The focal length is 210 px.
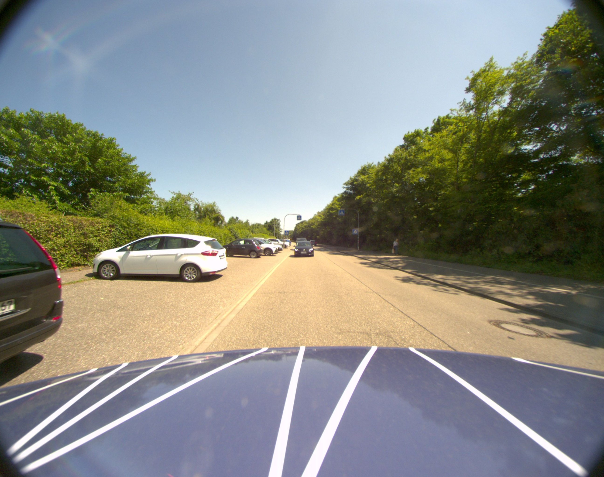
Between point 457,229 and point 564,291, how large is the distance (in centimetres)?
911

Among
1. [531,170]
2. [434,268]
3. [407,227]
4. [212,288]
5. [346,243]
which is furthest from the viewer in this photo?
[346,243]

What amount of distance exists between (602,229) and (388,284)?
8.20 metres

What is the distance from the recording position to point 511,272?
9.71m

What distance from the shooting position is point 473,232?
1398 centimetres

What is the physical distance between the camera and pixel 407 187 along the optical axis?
922 inches

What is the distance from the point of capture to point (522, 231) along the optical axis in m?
11.3

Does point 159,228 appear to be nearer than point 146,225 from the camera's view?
No

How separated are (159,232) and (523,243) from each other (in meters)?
19.4

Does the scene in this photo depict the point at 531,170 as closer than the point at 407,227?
Yes

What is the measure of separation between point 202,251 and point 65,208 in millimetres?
11726

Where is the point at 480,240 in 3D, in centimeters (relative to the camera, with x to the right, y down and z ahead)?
(1140, -2, 1365)

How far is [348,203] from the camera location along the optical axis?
33.2m

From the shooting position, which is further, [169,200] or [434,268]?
[169,200]

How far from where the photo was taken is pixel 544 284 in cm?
764

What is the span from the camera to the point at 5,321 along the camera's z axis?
2048 millimetres

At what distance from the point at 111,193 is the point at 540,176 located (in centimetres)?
3038

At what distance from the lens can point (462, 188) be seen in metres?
16.2

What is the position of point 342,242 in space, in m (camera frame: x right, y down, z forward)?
(9.57, 0.37, 51.70)

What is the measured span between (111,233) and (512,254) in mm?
19550

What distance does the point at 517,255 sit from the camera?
35.7 feet

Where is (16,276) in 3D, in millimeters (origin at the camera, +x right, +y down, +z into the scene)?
(-3019, 373, 2234)

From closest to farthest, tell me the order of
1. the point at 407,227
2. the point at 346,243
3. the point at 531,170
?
1. the point at 531,170
2. the point at 407,227
3. the point at 346,243
